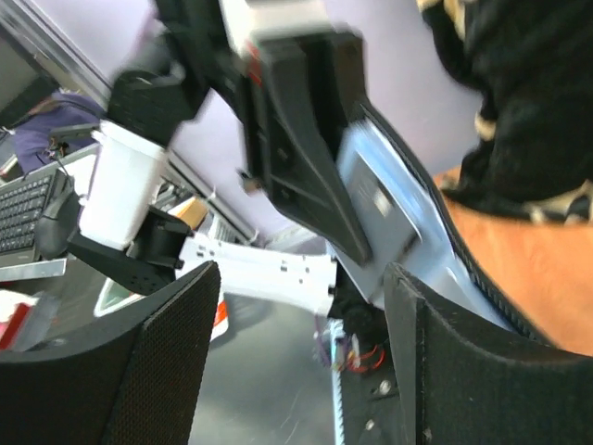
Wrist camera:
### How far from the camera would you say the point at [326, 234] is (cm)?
24.0 centimeters

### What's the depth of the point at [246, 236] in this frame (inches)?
34.3 inches

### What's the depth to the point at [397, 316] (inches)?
4.9 inches

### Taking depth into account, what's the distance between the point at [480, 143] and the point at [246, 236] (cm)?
50.4 centimeters

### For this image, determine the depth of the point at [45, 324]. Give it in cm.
326.8 centimeters

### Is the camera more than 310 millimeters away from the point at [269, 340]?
yes

